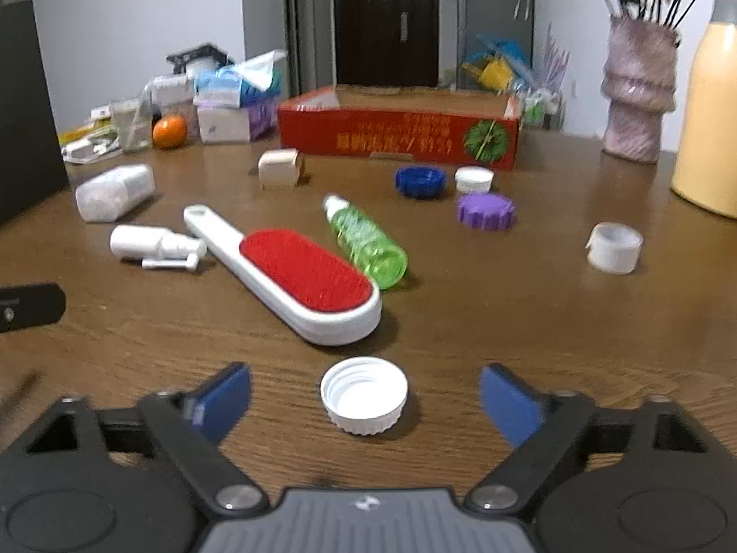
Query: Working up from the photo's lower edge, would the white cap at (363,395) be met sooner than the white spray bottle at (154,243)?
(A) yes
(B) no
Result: A
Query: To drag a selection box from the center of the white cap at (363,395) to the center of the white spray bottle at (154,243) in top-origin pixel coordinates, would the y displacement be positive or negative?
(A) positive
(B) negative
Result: B
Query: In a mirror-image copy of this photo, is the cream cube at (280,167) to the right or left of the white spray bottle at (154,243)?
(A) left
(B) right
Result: A
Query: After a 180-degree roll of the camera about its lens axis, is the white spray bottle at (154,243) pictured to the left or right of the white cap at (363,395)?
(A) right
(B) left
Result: A
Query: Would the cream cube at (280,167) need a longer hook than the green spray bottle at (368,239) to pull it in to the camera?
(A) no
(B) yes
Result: B
